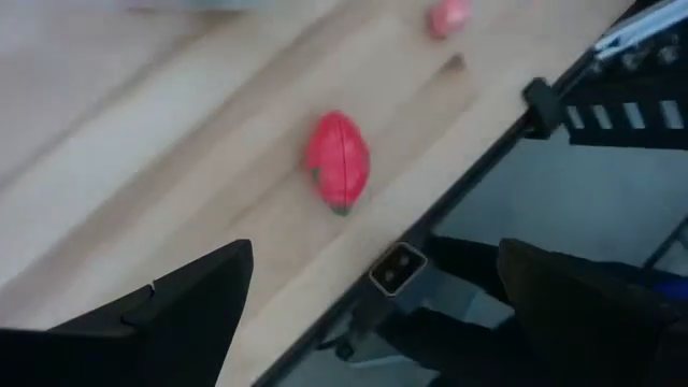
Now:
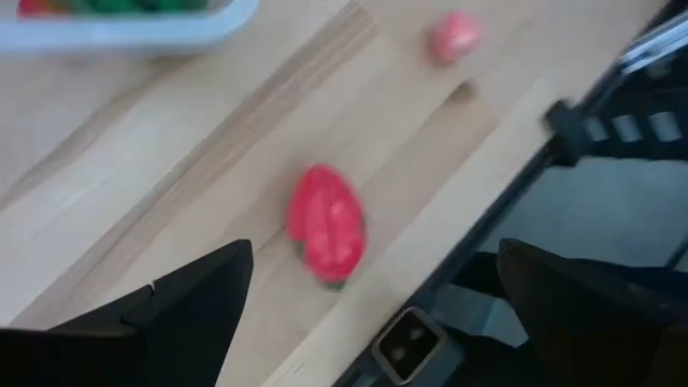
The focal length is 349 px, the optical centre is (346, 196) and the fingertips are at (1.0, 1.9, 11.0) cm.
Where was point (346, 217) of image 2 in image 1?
[355, 153]
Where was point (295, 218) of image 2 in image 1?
[312, 152]
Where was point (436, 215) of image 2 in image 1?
[428, 167]
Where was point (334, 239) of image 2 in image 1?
[344, 170]
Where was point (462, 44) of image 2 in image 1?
[455, 20]
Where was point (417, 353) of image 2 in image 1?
[403, 274]
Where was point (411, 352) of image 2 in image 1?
[398, 273]
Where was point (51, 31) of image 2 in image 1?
out of view
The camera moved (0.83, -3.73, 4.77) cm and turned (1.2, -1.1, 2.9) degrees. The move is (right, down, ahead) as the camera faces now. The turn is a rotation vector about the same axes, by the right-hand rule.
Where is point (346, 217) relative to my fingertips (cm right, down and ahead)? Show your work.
Same point in image 1: (355, 153)
Lens distortion: small
Without the rotation = (355, 153) rotated by (-1.2, 1.1, -2.9) degrees = (360, 160)
Disparity in y = 160 - 217 = -57 px
Pixels from centre = 160 - 196 = -36 px
Depth = (focal length * move down - pixels from centre * move ahead) / disparity = (349 * (-3.73) - (-36) * 4.77) / (-57) = (-1301.77 - (-171.72)) / (-57) = -1130.05 / (-57) = 19.8 cm
Right of the camera = (x - centre x) * depth / focal length = (346 - 346) * 19.8 / 349 = 0.0 cm
Down from the camera = (y - centre y) * depth / focal length = (217 - 196) * 19.8 / 349 = 1.2 cm
From the fingertips = (right, down, depth) - fingertips = (0.0, 1.2, 19.8) - (1.0, 1.9, 11.0) = (-1.0, -0.7, 8.8) cm
Would closing now pinch that exact spot? no
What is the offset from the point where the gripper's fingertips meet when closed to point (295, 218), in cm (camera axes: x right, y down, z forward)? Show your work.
Same point in image 1: (312, 152)
Lens distortion: small
Without the rotation = (312, 152) rotated by (-1.2, 1.1, -2.9) degrees = (317, 161)
Disparity in y = 161 - 218 = -57 px
Pixels from centre = 161 - 196 = -35 px
Depth = (focal length * move down - pixels from centre * move ahead) / disparity = (349 * (-3.73) - (-35) * 4.77) / (-57) = (-1301.77 - (-166.95)) / (-57) = -1134.82 / (-57) = 19.9 cm
Right of the camera = (x - centre x) * depth / focal length = (295 - 346) * 19.9 / 349 = -2.9 cm
Down from the camera = (y - centre y) * depth / focal length = (218 - 196) * 19.9 / 349 = 1.3 cm
From the fingertips = (right, down, depth) - fingertips = (-2.9, 1.3, 19.9) - (1.0, 1.9, 11.0) = (-3.9, -0.6, 8.9) cm
Would closing now pinch that exact spot? no
